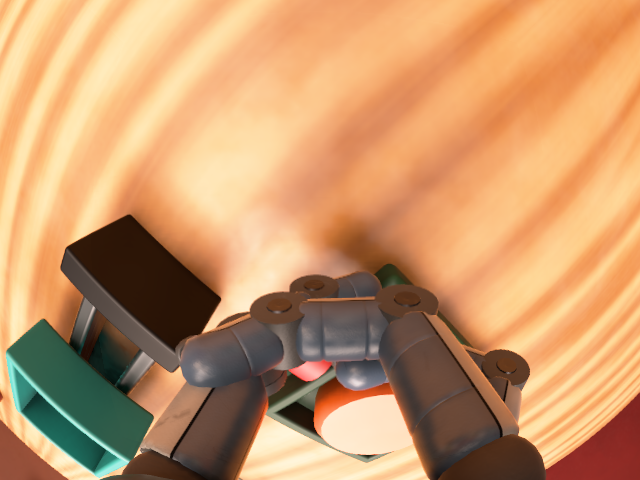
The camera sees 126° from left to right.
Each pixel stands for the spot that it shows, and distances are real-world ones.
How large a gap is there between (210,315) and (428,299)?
103 millimetres

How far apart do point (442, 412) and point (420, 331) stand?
0.02 m

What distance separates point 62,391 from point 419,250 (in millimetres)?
215

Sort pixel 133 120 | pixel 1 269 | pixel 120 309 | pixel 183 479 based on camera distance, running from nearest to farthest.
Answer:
pixel 183 479 → pixel 120 309 → pixel 133 120 → pixel 1 269

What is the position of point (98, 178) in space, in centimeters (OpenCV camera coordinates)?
(-12.3, -3.4, 12.7)

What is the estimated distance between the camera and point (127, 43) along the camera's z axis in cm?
10.1

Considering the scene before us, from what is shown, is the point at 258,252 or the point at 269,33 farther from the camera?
the point at 258,252

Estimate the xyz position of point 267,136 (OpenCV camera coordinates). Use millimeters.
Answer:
(-23, -45, 119)

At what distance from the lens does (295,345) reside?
0.234ft

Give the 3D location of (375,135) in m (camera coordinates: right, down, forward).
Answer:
(0.024, -0.044, 0.117)

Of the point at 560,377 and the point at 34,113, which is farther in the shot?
the point at 560,377

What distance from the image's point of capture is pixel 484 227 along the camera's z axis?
0.13 m

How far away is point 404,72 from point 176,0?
0.11m

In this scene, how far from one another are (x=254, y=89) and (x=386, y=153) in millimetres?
64

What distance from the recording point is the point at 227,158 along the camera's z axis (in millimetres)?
123

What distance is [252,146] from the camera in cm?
12.1

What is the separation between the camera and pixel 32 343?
0.10 m

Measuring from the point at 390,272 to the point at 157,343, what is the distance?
0.10 m

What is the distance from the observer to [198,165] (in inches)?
4.88

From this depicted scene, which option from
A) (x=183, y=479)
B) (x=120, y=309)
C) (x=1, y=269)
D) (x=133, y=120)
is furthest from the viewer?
(x=1, y=269)

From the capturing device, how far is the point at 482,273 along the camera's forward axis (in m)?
0.14

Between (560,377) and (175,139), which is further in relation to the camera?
(560,377)

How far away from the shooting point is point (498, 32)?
0.10 meters
